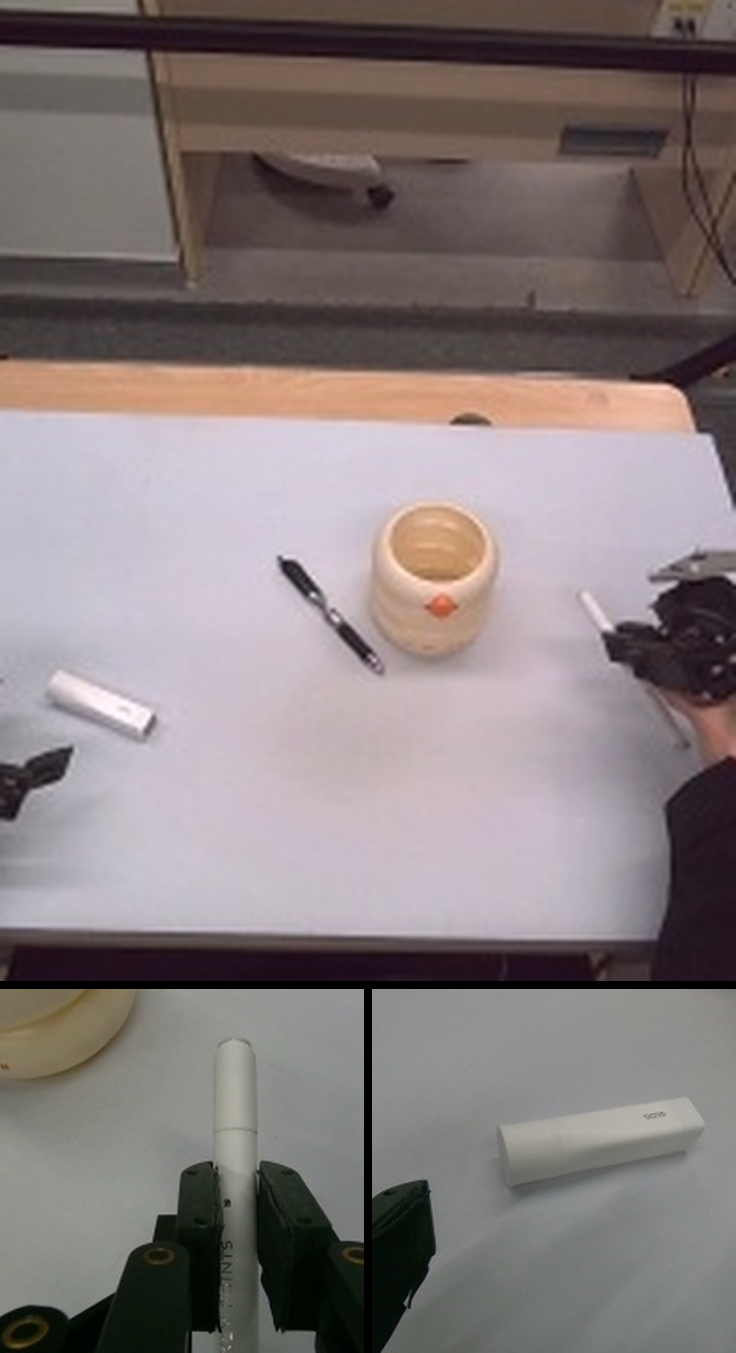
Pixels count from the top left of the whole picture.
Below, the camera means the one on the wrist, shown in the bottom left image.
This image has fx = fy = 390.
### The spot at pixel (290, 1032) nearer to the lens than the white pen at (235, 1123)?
no

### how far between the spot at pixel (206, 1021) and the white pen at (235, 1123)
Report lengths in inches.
Approximately 4.7 inches.

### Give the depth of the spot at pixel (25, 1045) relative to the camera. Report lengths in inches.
It's 6.5 inches away.

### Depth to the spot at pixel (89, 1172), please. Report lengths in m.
About 0.171 metres from the camera.

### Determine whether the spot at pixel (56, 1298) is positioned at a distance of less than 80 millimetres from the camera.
no

